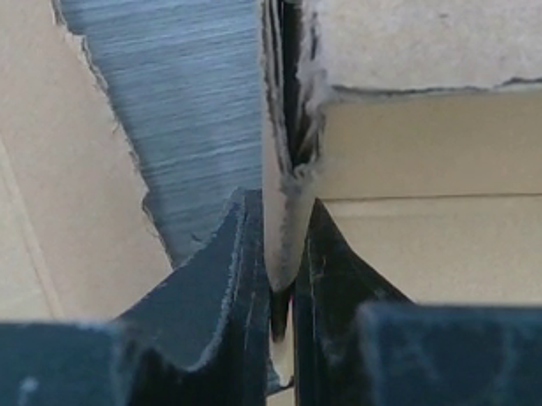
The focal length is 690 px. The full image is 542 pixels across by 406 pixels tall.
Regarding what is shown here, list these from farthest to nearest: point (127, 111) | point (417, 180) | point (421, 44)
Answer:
1. point (127, 111)
2. point (417, 180)
3. point (421, 44)

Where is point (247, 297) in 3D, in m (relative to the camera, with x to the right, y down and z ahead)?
(-0.003, 0.012, 0.094)

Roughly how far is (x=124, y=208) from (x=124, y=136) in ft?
0.08

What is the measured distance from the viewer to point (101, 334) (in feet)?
0.12

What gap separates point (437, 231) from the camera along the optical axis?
24.0 cm

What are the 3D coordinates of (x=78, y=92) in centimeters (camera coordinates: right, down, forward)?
(-6.4, -3.7, 23.1)

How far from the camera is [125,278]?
0.24m

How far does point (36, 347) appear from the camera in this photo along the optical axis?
0.04 m

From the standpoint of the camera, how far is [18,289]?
238mm

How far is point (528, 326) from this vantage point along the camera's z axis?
0.114 ft

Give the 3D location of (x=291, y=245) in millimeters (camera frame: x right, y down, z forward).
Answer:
(3, 6, 105)

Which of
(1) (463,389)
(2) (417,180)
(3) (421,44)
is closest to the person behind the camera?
(1) (463,389)

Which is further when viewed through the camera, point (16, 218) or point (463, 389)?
point (16, 218)

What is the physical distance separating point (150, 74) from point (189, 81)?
15 millimetres

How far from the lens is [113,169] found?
241 millimetres

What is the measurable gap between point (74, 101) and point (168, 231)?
2.14 inches

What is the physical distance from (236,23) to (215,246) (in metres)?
0.16

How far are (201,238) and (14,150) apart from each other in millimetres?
73

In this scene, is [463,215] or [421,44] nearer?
[421,44]

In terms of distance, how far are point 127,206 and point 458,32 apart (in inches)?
6.95

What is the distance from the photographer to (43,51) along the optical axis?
234mm

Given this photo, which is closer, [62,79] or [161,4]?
[62,79]

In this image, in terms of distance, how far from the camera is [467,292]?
236 mm
